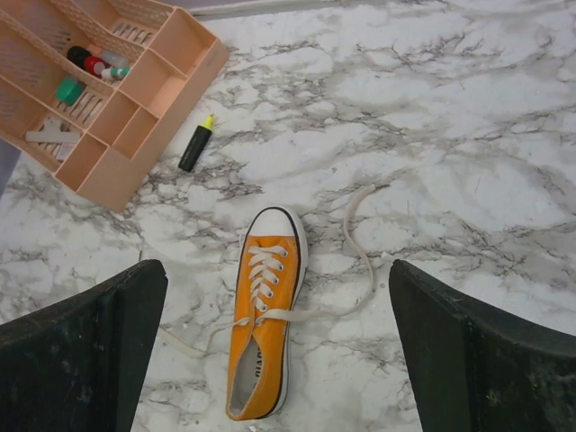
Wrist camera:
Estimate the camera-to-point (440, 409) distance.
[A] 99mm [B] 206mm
A
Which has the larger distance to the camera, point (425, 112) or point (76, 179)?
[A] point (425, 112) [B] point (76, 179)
B
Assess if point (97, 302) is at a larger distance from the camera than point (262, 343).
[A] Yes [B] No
B
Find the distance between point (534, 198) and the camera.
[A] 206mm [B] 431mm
B
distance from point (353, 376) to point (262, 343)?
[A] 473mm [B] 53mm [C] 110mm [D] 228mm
C
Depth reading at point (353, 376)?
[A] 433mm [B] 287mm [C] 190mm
A
